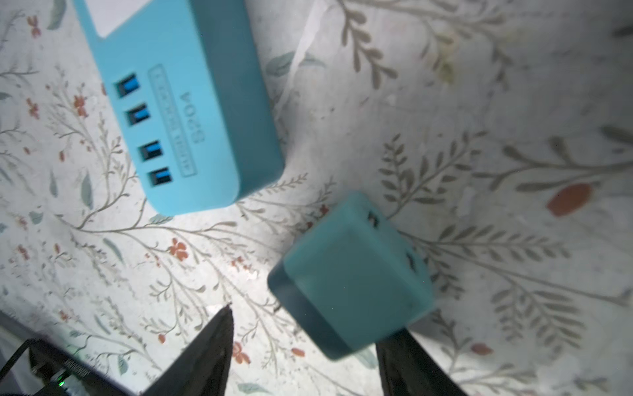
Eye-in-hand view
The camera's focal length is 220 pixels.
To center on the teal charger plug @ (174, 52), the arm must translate left.
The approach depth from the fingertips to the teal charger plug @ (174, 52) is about 1.7 cm.
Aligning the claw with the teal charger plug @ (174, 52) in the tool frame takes 3.8 cm left and 9.3 cm up.
